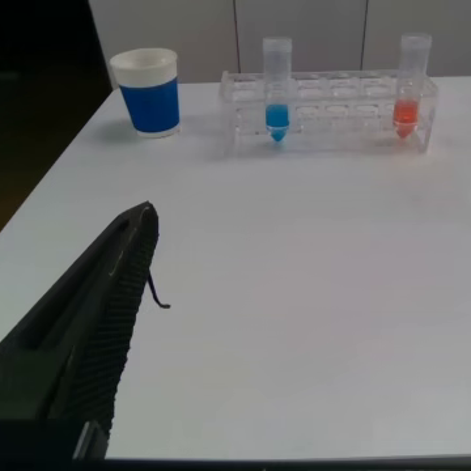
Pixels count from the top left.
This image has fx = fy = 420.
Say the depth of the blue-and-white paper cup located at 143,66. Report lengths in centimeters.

52.0cm

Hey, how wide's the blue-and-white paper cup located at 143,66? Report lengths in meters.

0.064m

